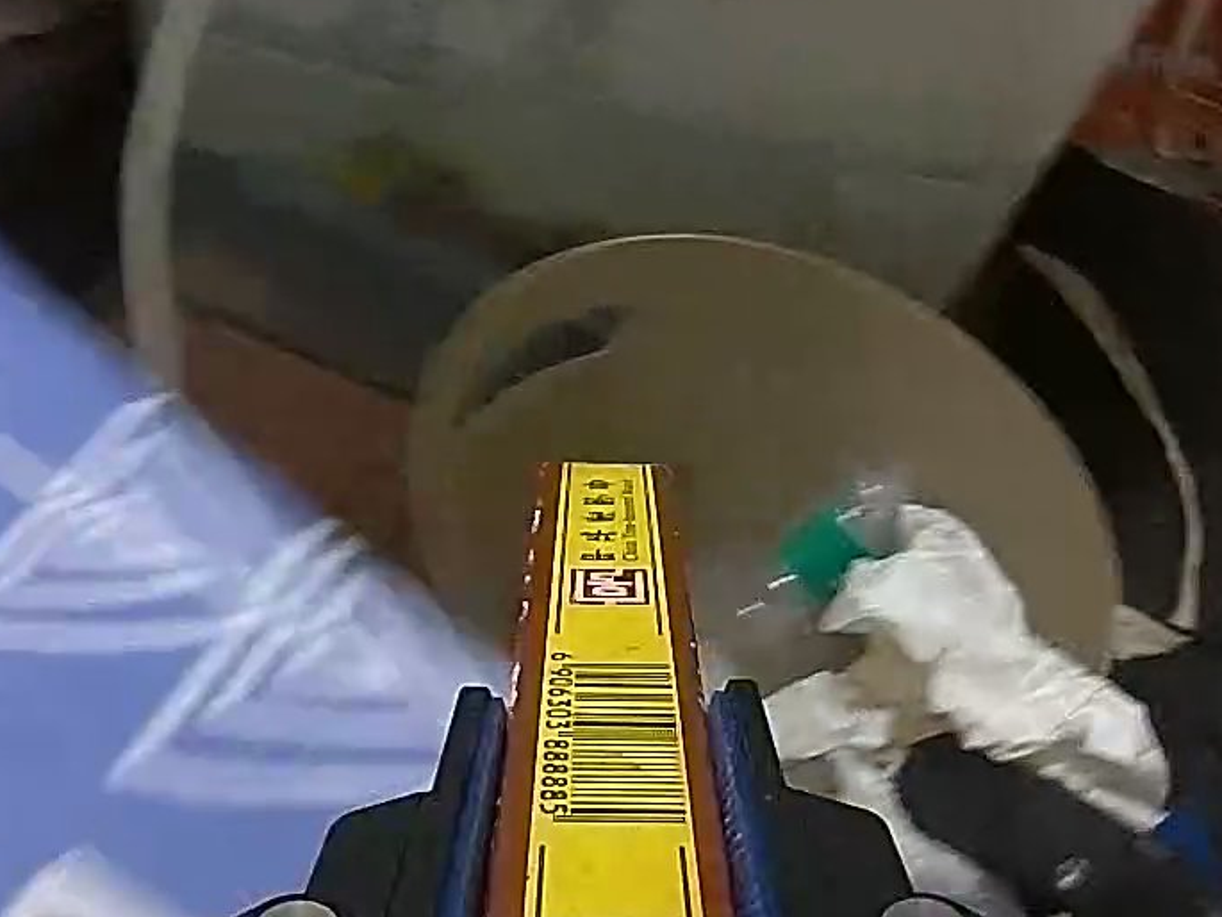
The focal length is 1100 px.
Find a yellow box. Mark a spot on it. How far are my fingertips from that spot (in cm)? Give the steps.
Where the fingertips would meet: at (607, 748), depth ≈ 13.1 cm
Yellow box: at (612, 693), depth ≈ 10.7 cm
Ahead = object depth - fingertip depth = 10.7 - 13.1 = -2.4 cm
Right of the fingertips ≈ 0.1 cm
Down from the fingertips ≈ -1.2 cm
Straight-line distance = √(ahead² + right² + down²) = √((-2.4)² + 0.1² + (-1.2)²) = 2.7 cm
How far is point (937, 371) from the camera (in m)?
0.383
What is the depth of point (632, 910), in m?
0.081
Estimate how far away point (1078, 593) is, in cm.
32.8
